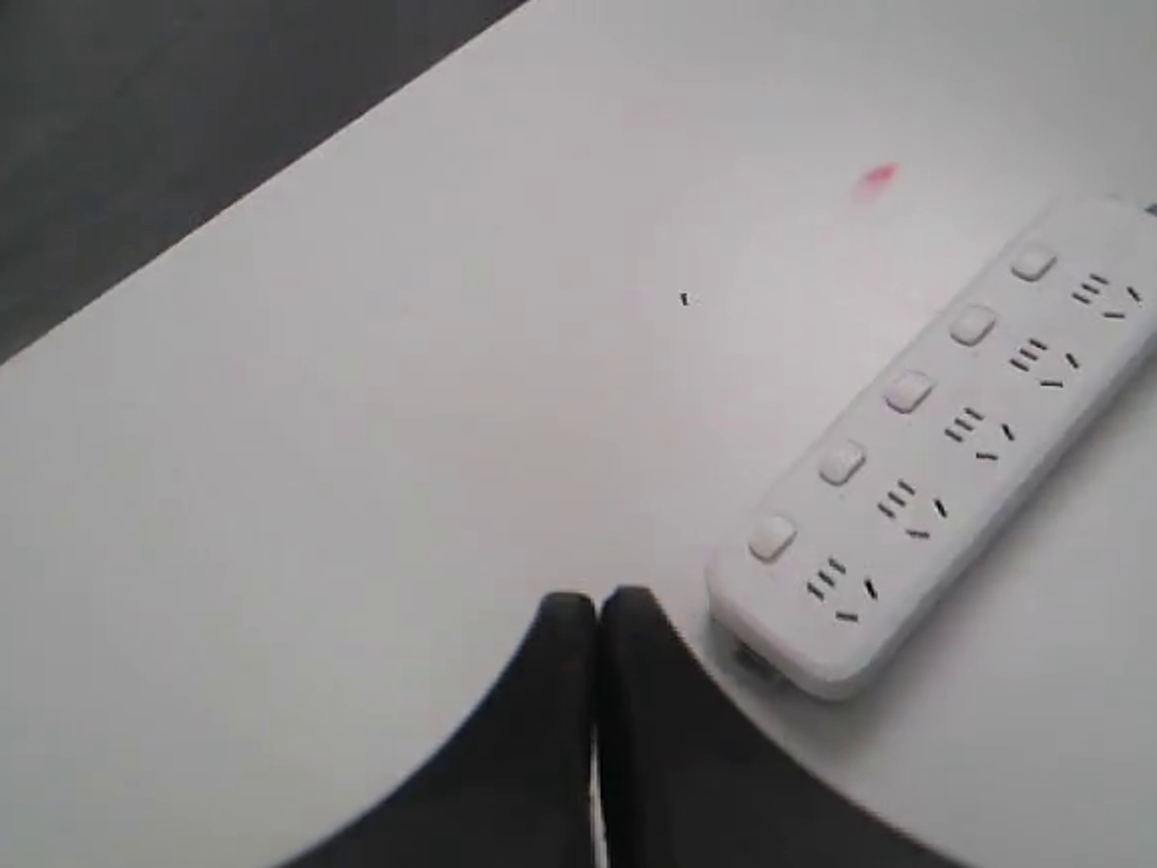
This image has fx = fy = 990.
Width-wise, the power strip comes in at 7.4 centimetres.
